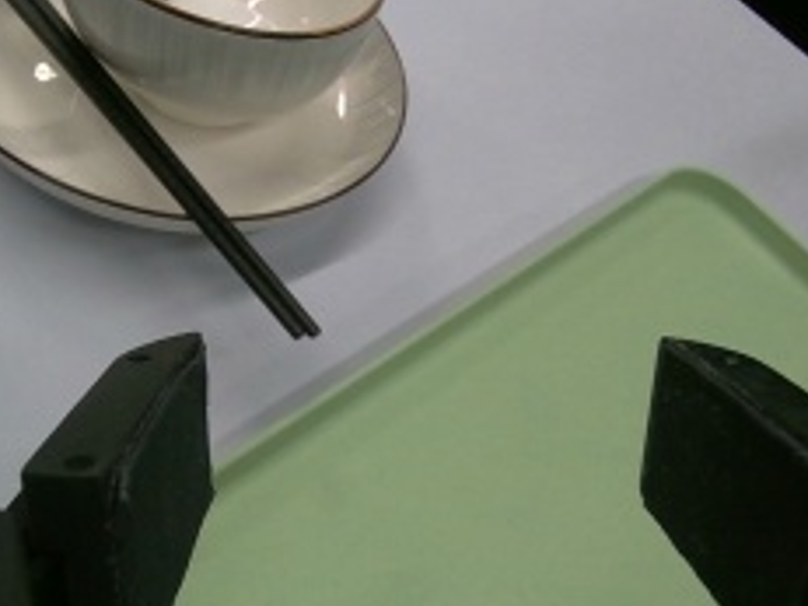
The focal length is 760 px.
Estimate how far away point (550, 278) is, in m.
0.316
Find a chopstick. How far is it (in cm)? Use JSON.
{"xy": [26, 1], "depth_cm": 25.9}
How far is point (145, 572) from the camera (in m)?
0.079
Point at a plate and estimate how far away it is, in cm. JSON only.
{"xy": [278, 166], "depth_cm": 29.5}
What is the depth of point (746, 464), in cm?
8.4
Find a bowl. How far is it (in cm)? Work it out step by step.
Position in the image: (225, 36)
Endpoints: (89, 42), (362, 42)
Apparent span = 362 − 89 = 273 px
True span ≈ 9.1 cm
Distance from the camera = focal length × true span / apparent span = 760 × 9.1 / 273 = 25.3 cm
